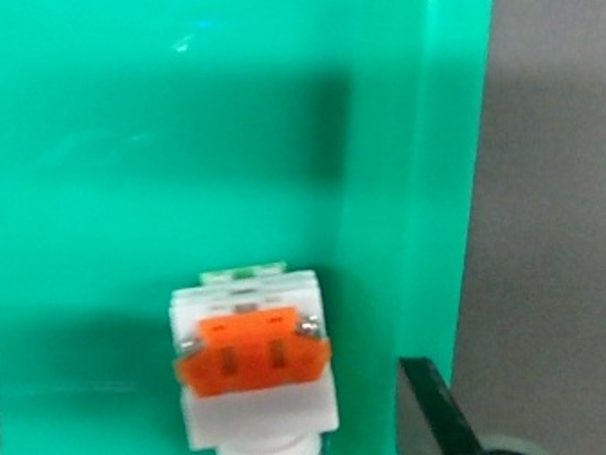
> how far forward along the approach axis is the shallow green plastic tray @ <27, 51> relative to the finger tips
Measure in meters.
0.022 meters
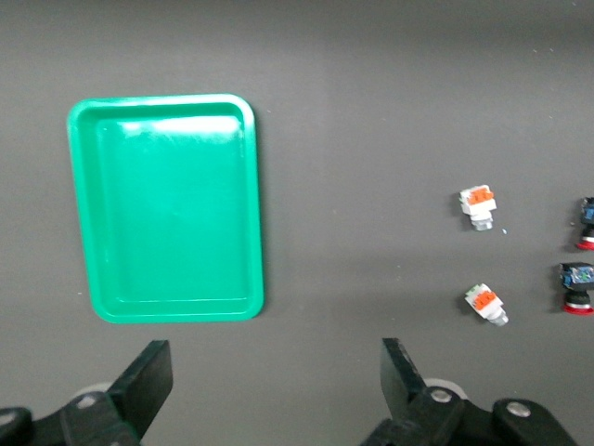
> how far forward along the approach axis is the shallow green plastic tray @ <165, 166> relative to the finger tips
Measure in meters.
0.386 meters
